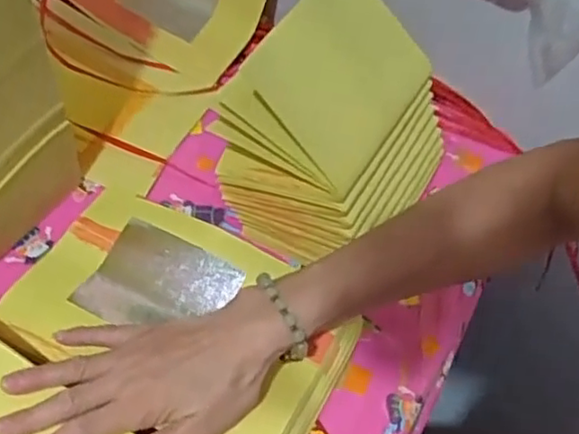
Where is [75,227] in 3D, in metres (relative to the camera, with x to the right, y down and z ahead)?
(-0.172, 0.009, 0.518)

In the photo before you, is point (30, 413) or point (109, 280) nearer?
point (30, 413)

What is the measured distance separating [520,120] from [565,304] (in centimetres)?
23.9

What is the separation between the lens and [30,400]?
39.5 centimetres

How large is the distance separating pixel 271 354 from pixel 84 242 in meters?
0.201

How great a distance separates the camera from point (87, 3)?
2.284 ft

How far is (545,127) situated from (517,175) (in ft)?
0.722

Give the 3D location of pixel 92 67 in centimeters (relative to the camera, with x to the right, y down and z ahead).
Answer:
(-20.0, -14.9, 66.6)

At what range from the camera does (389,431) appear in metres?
0.475

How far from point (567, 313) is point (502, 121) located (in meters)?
0.252

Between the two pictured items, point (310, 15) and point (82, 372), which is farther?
point (310, 15)

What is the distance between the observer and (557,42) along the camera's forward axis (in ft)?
1.837

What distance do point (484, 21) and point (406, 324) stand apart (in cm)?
27.7

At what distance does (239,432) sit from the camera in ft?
1.379

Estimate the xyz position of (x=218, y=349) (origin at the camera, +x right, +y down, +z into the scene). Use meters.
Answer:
(-0.044, 0.082, 0.398)

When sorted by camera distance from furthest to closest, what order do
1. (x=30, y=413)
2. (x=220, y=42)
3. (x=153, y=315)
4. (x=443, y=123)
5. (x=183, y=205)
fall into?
(x=220, y=42) > (x=443, y=123) > (x=183, y=205) > (x=153, y=315) > (x=30, y=413)

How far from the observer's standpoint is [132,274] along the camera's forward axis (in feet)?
1.615

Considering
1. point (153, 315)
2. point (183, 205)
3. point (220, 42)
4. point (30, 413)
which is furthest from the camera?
point (220, 42)

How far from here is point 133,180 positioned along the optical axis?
590 millimetres

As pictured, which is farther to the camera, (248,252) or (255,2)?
(255,2)

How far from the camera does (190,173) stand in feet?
1.985

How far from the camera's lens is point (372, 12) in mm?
528

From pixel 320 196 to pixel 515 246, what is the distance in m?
0.140
